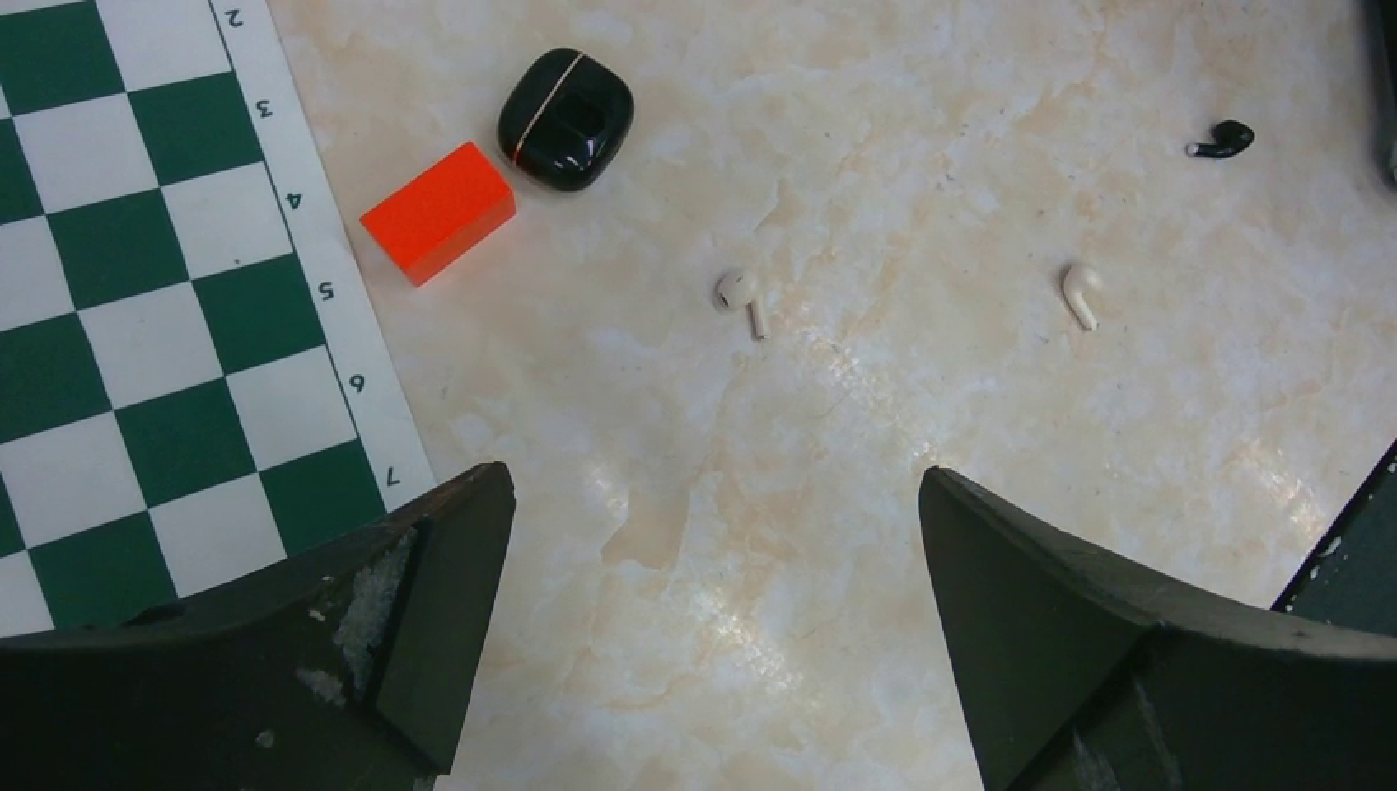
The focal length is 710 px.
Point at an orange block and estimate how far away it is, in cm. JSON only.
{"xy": [453, 205], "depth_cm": 25.9}
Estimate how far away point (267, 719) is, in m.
0.07
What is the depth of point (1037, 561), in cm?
9.4
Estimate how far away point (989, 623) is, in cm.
11.0
